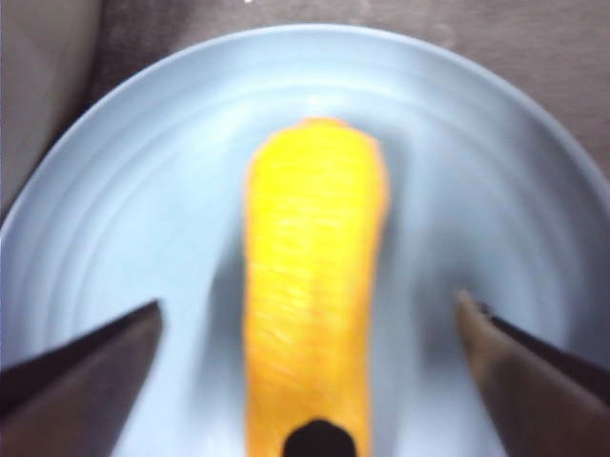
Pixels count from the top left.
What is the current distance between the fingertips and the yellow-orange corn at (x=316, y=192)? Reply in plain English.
Approximately 0.040m.
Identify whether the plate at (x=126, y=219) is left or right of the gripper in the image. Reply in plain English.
Left, judging by the image.
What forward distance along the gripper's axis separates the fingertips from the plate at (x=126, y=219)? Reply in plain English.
Estimated 0.035m.
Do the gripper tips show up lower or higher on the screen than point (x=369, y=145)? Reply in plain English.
In the photo, the gripper tips appear lower than point (x=369, y=145).
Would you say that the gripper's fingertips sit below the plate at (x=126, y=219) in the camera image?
Yes.
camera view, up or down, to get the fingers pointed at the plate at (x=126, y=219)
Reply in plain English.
Move the hand up.
